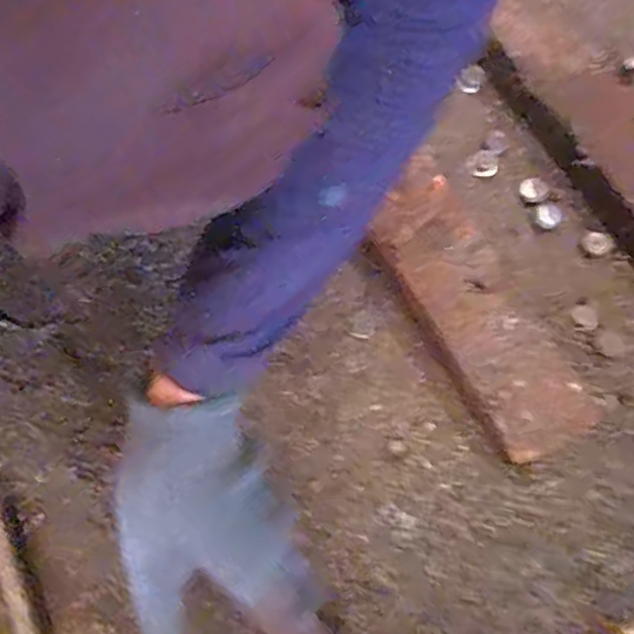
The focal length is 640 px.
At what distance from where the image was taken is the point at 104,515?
503 millimetres

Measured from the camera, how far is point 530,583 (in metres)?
0.493

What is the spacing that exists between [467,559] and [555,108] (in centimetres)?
37.5

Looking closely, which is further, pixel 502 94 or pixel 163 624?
pixel 502 94

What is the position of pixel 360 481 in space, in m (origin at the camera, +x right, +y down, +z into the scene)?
(0.034, 0.131, 0.512)

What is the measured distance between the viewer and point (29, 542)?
1.601 ft

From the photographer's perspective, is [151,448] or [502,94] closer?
[151,448]

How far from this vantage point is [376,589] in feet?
1.612

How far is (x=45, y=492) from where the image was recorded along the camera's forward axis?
1.650 feet

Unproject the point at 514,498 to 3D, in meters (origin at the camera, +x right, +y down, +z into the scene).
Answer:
(0.154, 0.142, 0.502)

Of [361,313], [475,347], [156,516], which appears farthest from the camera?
[361,313]

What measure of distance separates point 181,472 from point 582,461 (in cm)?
34.9

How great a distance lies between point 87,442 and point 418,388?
0.270m

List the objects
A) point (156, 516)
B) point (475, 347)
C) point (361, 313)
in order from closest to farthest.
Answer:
1. point (156, 516)
2. point (475, 347)
3. point (361, 313)

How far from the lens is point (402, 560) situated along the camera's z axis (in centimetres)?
49.5

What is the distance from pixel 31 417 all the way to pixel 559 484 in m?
0.424

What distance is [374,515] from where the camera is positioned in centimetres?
50.5

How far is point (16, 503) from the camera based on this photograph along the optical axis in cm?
49.7

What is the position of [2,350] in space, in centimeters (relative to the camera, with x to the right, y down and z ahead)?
(-25.5, 2.7, 52.0)

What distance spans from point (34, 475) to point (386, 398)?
28.6cm

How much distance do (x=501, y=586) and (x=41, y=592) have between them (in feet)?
1.133

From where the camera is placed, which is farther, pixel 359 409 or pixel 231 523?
pixel 359 409

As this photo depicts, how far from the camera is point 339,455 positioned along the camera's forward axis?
1.690 feet
